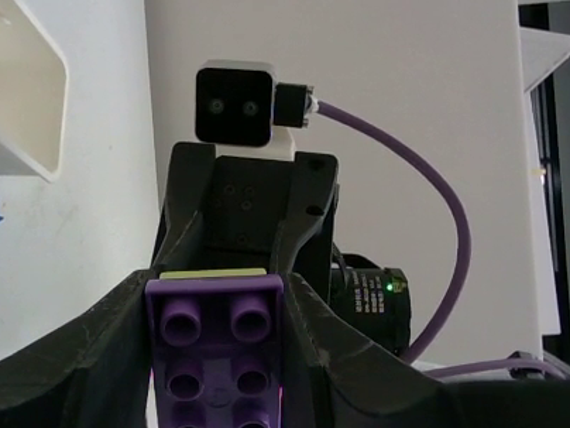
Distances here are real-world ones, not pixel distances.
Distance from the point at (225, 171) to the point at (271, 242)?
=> 44 millimeters.
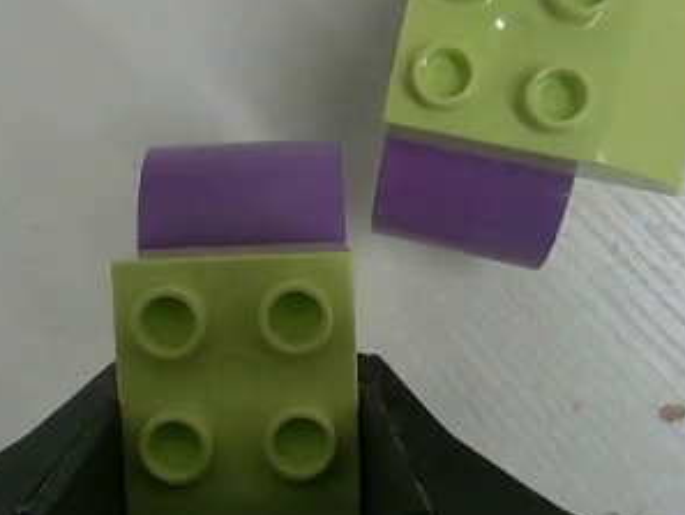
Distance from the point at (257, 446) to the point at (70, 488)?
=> 37 millimeters.
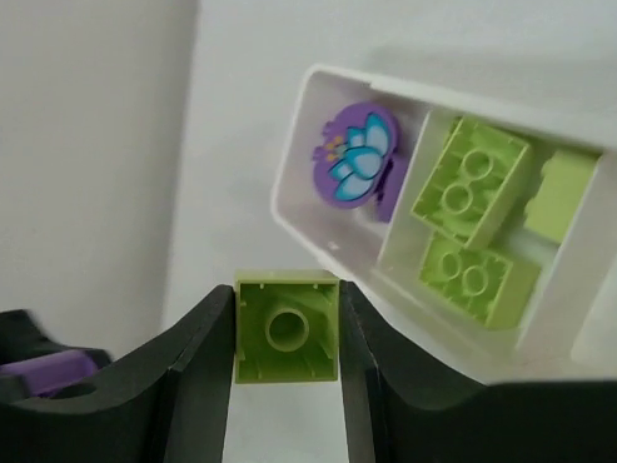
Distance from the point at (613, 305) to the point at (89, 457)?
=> 198 millimeters.
